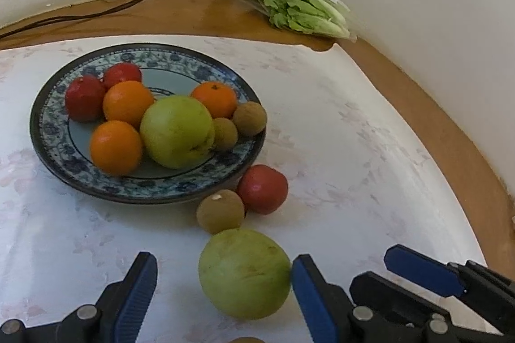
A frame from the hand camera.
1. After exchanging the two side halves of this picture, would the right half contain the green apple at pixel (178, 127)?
yes
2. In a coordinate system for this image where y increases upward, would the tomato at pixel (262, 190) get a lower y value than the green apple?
yes
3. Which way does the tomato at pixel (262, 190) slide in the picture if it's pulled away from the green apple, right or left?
right
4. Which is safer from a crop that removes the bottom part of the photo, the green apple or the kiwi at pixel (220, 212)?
the green apple
